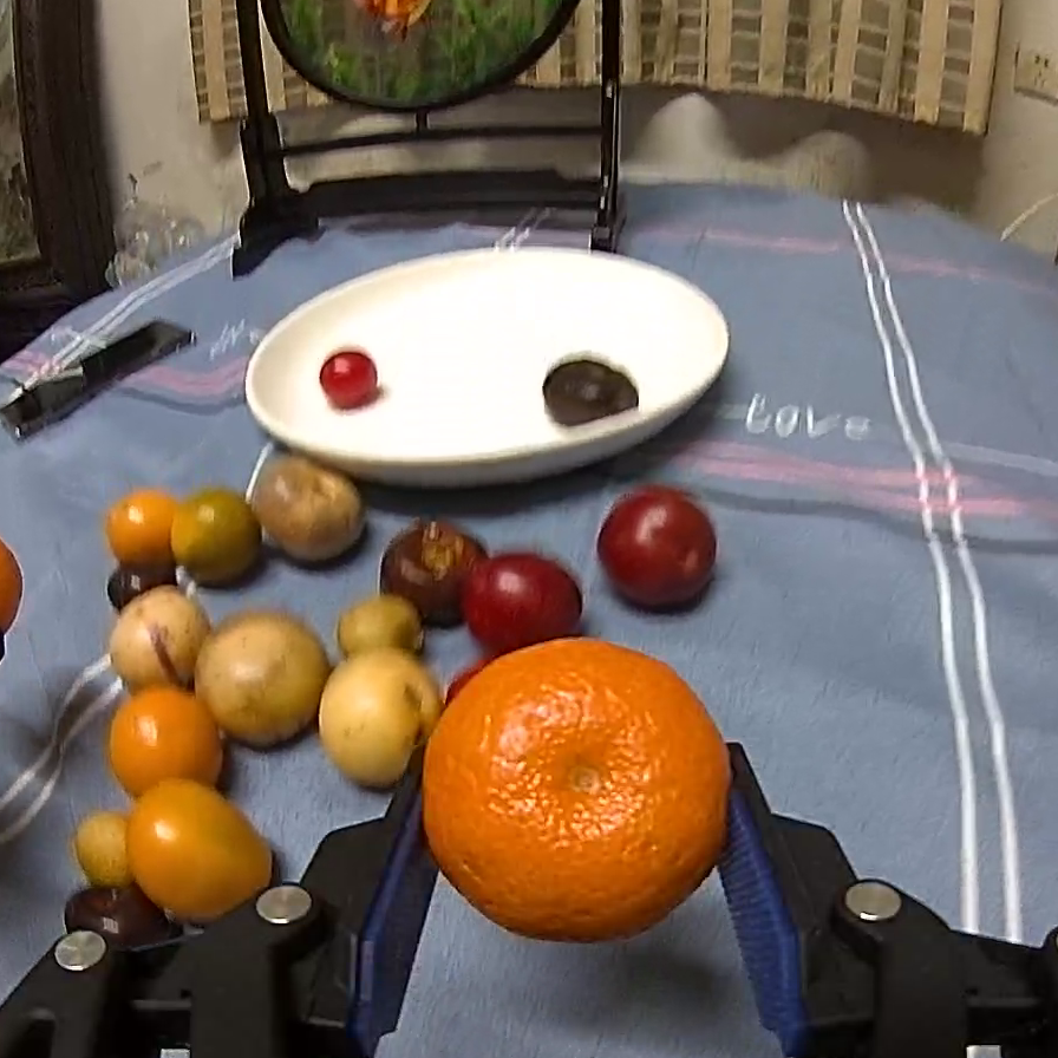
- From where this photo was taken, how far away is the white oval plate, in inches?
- Roughly 16.4 in.
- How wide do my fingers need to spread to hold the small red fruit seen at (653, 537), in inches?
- Roughly 1.6 in.
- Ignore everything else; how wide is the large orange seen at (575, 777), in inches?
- Roughly 1.7 in.
